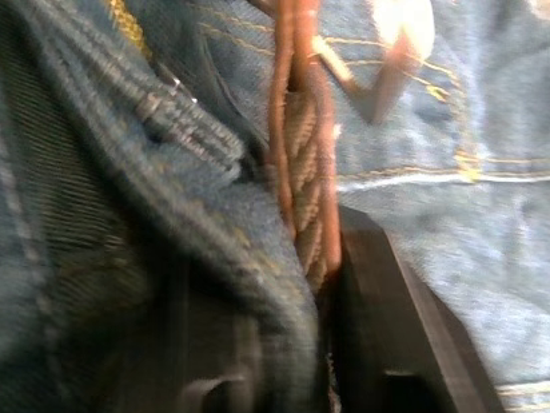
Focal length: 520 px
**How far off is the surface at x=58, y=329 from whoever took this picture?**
about 2.9 in

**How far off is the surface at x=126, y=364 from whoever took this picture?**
about 2.4 in

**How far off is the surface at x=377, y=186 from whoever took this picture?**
about 5.9 in

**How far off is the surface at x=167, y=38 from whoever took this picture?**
about 3.8 in

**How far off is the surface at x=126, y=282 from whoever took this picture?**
about 3.1 in

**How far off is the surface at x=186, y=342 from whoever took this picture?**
about 2.4 in

